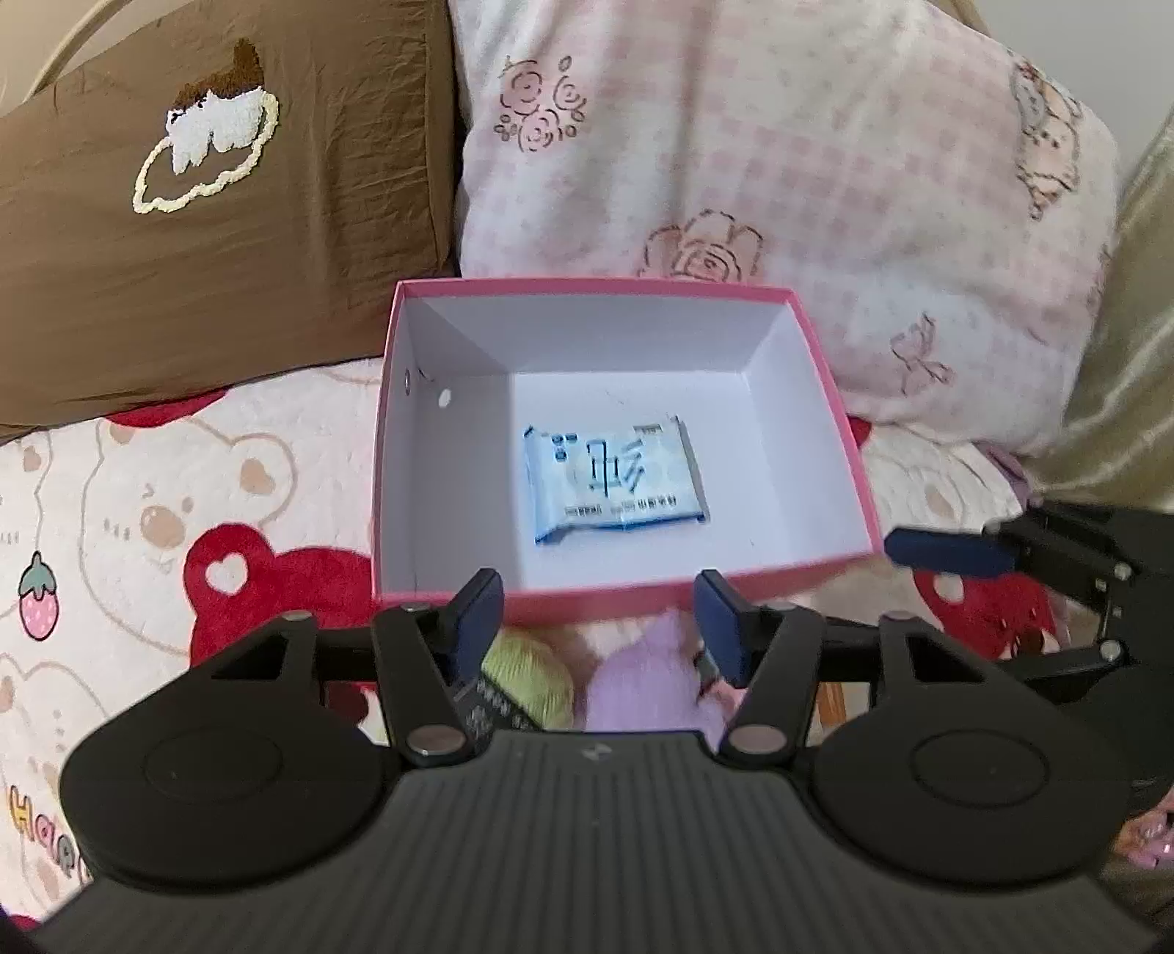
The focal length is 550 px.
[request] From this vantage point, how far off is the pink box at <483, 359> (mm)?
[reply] 405 mm.
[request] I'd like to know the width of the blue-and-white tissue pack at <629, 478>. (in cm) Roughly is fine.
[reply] 7 cm.
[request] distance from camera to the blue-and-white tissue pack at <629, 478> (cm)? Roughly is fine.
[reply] 38 cm.
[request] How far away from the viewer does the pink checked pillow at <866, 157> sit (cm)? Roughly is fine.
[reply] 32 cm.
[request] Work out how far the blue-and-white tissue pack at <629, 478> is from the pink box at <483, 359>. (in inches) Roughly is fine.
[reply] 6 in.
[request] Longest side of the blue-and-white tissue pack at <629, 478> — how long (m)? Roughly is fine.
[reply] 0.12 m.
